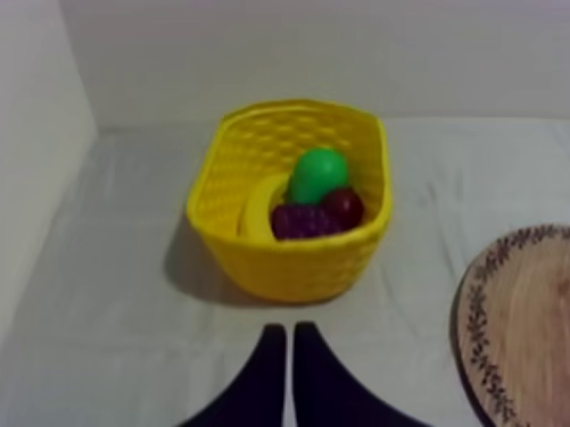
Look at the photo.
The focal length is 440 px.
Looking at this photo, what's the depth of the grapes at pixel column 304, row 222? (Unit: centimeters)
Its depth is about 45.9 centimeters.
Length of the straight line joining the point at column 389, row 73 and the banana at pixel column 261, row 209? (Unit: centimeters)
About 30.7 centimeters, straight-line.
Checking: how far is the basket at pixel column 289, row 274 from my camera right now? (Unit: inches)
The basket at pixel column 289, row 274 sits about 15.3 inches away.
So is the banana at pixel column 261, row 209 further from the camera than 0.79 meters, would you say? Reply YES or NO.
NO.
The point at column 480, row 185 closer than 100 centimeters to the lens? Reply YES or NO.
YES.
